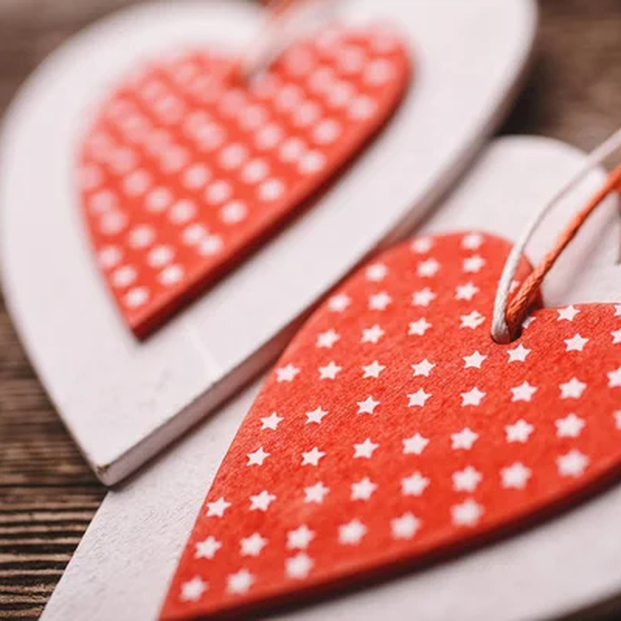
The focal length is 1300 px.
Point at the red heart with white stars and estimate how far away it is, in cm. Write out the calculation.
Position in the image: (222, 159)
Opposite edges: (95, 252), (396, 38)
Apparent size = sqrt((396 - 95)^2 + (252 - 38)^2) = 369 px
Real size: about 4.1 cm
Distance from the camera = focal length * real size / apparent size = 1300 * 4.1 / 369 = 14.4 cm
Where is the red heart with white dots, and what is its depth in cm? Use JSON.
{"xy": [427, 429], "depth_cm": 11.4}
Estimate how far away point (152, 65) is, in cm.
15.9
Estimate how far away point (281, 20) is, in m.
0.15
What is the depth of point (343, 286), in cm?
12.9
